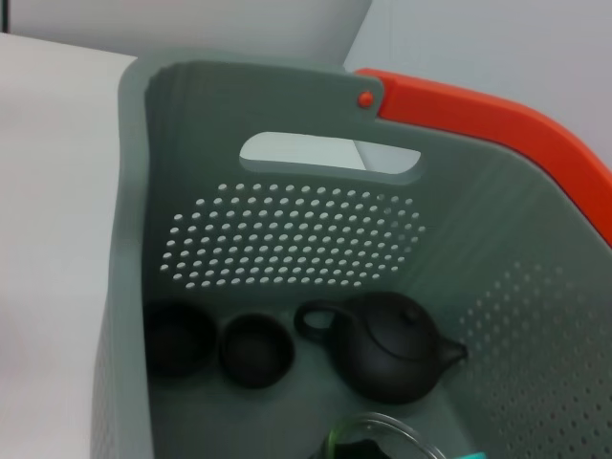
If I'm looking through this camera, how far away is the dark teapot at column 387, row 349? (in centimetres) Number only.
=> 36.5
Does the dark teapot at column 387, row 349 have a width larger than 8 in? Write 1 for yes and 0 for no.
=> 0
